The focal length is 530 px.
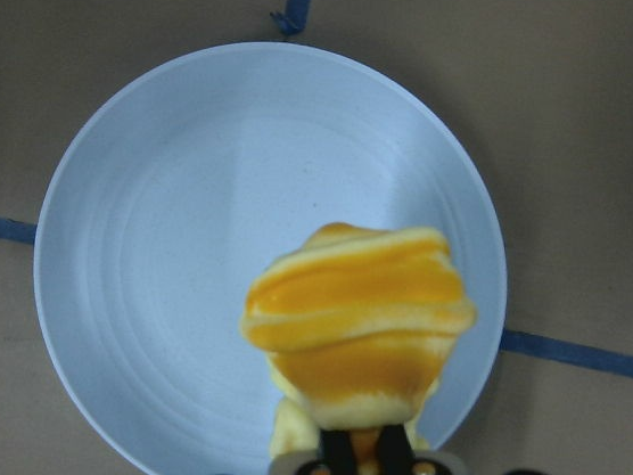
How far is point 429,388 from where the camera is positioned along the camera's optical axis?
131 mm

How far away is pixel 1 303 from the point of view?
24.9cm

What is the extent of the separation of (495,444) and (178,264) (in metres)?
0.16

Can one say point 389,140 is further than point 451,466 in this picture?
Yes

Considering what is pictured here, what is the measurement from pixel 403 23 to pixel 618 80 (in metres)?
0.09

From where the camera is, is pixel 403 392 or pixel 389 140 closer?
pixel 403 392

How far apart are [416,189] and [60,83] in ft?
0.54

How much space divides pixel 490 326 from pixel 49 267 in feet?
0.62

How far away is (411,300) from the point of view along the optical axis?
5.06 inches

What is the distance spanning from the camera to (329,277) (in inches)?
5.20

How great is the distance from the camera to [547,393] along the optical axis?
23.1cm

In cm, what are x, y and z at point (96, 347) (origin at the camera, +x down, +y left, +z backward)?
(4.9, 9.8, -23.7)

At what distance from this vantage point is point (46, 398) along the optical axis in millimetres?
252

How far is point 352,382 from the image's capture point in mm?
124

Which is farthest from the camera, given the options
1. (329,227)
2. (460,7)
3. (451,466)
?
(460,7)

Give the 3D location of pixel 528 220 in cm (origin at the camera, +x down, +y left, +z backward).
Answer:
(-0.7, -9.0, -22.5)

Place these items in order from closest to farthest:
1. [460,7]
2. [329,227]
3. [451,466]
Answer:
1. [451,466]
2. [329,227]
3. [460,7]

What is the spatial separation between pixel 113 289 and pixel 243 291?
0.194 feet

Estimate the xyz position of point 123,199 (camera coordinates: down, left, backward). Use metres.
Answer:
(-0.017, 0.086, -0.237)

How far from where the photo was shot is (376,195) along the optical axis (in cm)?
22.9

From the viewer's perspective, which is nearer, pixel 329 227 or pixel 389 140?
pixel 329 227

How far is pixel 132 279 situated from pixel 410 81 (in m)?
0.15

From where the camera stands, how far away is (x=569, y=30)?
216 mm
